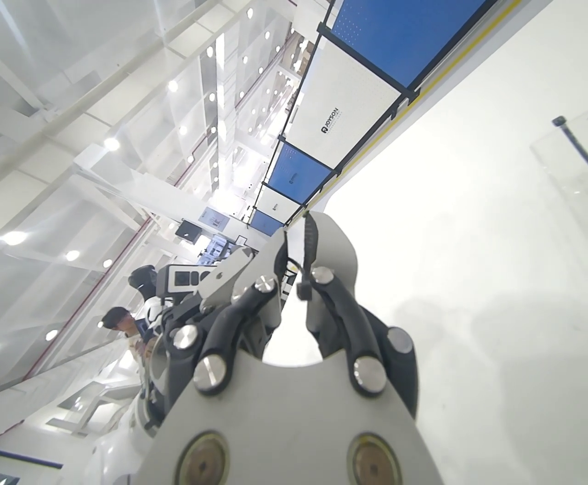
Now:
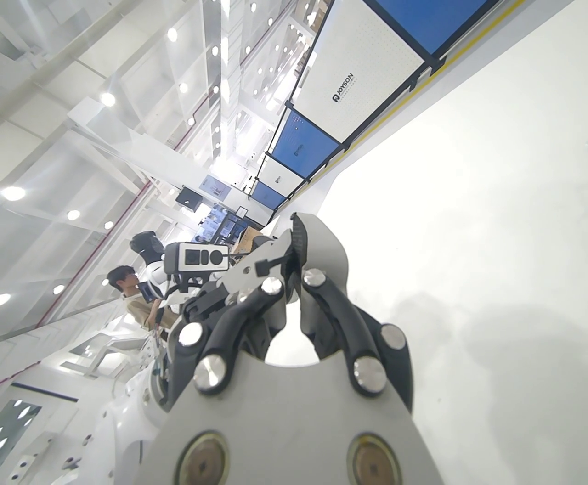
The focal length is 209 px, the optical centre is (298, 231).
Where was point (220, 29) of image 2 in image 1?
[216, 79]
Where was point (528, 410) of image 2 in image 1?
[529, 399]
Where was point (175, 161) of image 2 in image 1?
[175, 197]
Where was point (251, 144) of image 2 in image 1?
[248, 176]
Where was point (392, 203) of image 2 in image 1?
[381, 216]
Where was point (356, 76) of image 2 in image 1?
[341, 110]
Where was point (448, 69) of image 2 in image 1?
[424, 98]
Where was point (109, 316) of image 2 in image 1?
[103, 362]
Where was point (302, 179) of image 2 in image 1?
[298, 205]
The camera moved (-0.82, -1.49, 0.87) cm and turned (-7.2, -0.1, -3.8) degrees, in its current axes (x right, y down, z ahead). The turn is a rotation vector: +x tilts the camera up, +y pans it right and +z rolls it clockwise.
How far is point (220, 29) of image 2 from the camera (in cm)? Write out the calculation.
Same point in image 1: (216, 79)
Lens distortion: small
Without the rotation = (216, 79) rotated by (7.2, 0.1, 3.8) degrees = (220, 29)
Disparity in x = 220 - 220 = 0 px, too small to triangulate
Depth ≈ 470.4 cm
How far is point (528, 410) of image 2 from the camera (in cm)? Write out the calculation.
Same point in image 1: (529, 399)
Lens distortion: small
Without the rotation = (529, 399) rotated by (7.2, 0.1, 3.8) degrees = (499, 373)
Disparity in y = 373 - 410 = -37 px
Pixels from centre = 373 - 231 = 142 px
Depth = (focal length × move down - pixels from centre × move ahead) / disparity = (209 × (-1.49) - 142 × 0.87) / (-37) = (-311.41 - 123.54) / (-37) = -434.95 / (-37) = 11.8 cm
